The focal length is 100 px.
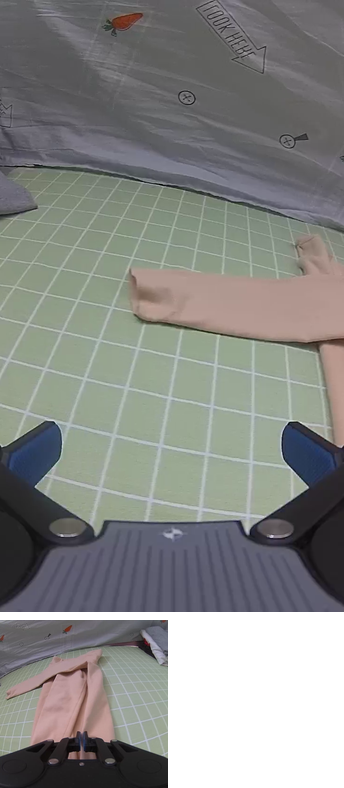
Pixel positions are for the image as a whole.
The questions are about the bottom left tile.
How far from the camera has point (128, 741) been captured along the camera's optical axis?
0.172m

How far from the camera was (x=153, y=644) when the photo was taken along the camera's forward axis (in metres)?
0.358

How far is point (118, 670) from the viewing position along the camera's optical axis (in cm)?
33.7

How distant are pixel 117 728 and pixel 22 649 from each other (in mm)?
729

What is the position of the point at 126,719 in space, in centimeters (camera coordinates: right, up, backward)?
(9.9, -3.4, -20.6)

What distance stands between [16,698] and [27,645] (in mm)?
422

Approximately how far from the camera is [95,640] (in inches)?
20.18

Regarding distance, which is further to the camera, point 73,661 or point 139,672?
point 73,661

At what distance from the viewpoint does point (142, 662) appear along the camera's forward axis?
37.1cm

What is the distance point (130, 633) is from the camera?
47.6 centimetres

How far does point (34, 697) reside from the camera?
304 millimetres

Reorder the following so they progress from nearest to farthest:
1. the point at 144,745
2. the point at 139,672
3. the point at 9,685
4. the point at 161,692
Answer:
the point at 144,745 → the point at 161,692 → the point at 139,672 → the point at 9,685

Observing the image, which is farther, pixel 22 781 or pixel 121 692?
pixel 121 692

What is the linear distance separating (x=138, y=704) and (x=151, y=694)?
75mm

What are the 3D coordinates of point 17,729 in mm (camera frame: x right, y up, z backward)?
(-193, -73, -225)

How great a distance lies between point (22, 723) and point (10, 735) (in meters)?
0.058

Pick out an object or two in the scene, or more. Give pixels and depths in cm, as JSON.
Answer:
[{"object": "green grid counter", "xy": [145, 700], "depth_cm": 23.2}]

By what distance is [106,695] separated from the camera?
0.245 m
